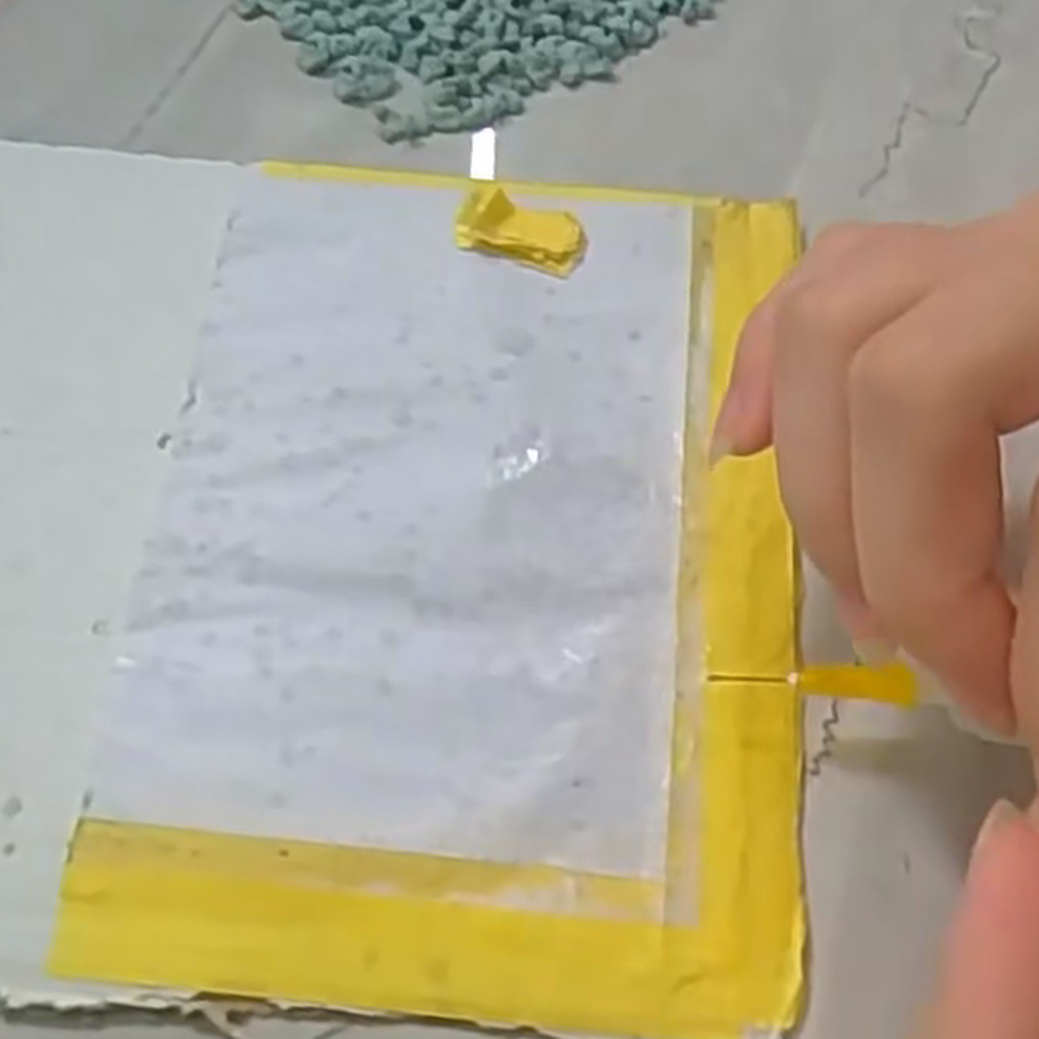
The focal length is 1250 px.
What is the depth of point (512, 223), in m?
0.232
